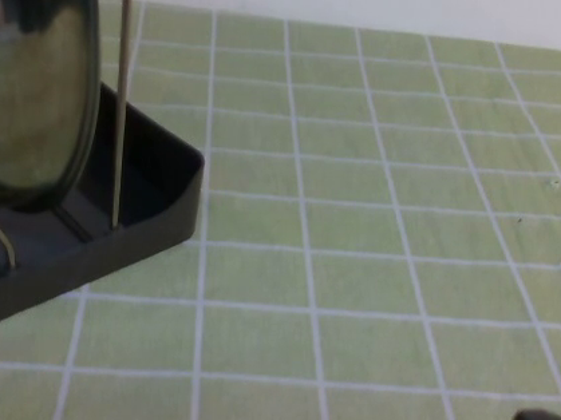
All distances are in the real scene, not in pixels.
The Euclidean distance from the spot at <449, 207> to the spot at <172, 367> measures 20.0cm.
The distance between the lens and the spot at <388, 310> is 38.7cm.
Measured in 3D, the distance from the spot at <388, 310> to the spot at <441, 62> is 27.8cm.
In this photo, of the spot at <498, 220> and the spot at <172, 367>, the more distant one is the spot at <498, 220>.
The spot at <449, 207> sits 46.2cm from the camera.
